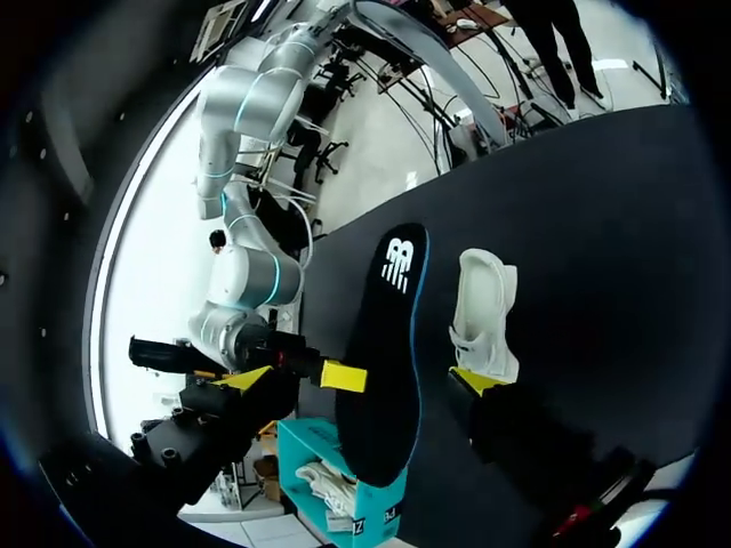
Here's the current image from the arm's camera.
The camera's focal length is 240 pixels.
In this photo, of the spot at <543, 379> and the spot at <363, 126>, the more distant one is the spot at <363, 126>.
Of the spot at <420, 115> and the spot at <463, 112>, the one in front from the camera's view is the spot at <463, 112>.
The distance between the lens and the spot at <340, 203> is 2.53 m.
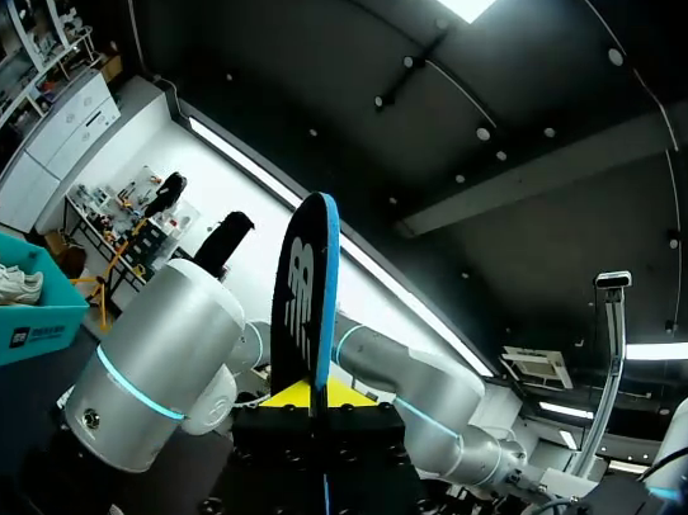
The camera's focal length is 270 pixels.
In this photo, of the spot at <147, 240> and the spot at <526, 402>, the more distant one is the spot at <526, 402>.
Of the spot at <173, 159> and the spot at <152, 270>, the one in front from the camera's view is the spot at <152, 270>.
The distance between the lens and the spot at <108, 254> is 2.33 m.
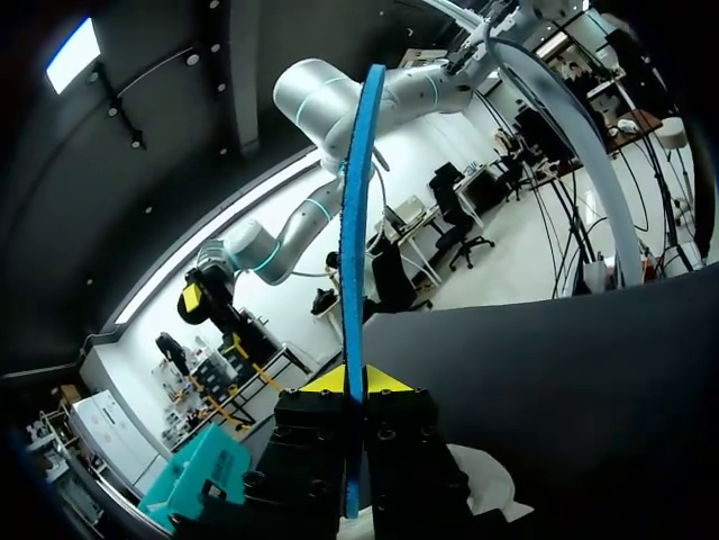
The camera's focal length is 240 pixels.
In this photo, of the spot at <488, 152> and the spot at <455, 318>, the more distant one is the spot at <488, 152>.
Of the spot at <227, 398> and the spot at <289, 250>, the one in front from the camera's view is the spot at <289, 250>.
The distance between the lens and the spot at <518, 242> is 2.15 m.
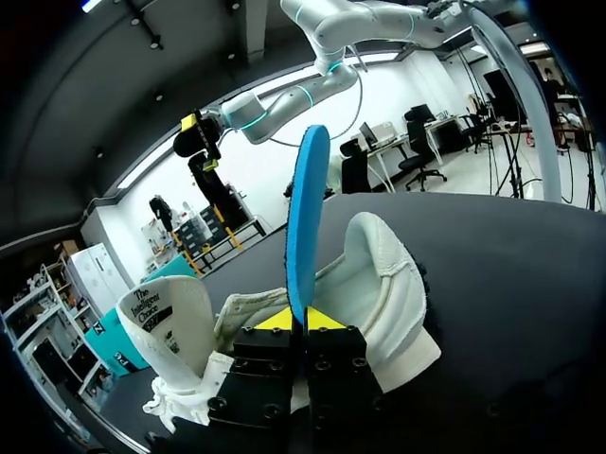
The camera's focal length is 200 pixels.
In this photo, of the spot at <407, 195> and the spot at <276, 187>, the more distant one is the spot at <276, 187>.
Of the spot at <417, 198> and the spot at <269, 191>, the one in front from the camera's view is the spot at <417, 198>.
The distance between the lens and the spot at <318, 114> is 2.95 m.
